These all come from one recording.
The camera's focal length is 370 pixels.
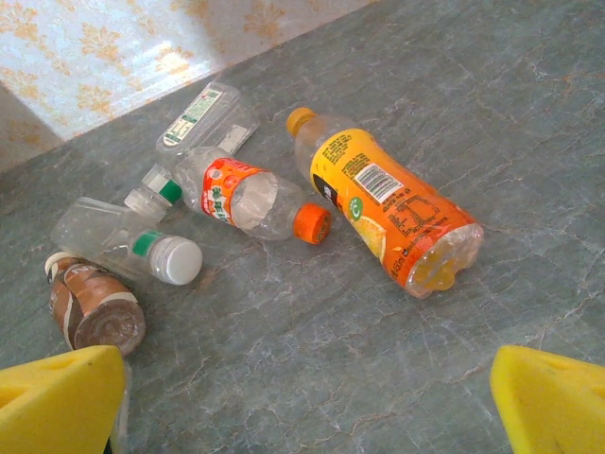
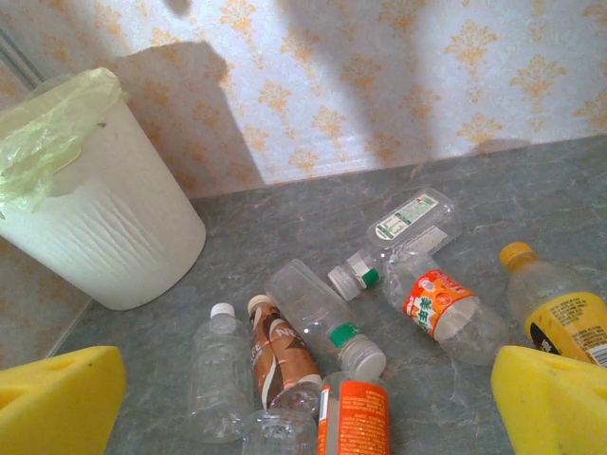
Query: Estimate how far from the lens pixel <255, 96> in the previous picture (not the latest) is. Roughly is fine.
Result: about 467 mm
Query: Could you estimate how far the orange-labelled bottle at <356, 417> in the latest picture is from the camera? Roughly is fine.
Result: about 287 mm
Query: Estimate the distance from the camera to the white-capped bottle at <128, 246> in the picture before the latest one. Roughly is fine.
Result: about 323 mm
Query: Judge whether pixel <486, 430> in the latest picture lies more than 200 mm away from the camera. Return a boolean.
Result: true
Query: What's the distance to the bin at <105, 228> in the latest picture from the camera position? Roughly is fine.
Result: about 497 mm
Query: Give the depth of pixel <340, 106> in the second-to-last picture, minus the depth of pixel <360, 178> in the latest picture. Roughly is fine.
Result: -216 mm
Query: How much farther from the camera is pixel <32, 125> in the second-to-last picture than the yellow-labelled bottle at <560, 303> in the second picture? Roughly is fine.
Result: 291 mm
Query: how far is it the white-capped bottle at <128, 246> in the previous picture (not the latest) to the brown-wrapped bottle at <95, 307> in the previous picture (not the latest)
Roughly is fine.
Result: about 64 mm
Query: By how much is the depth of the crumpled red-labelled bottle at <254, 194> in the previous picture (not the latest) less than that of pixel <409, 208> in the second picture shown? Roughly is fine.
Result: 126 mm
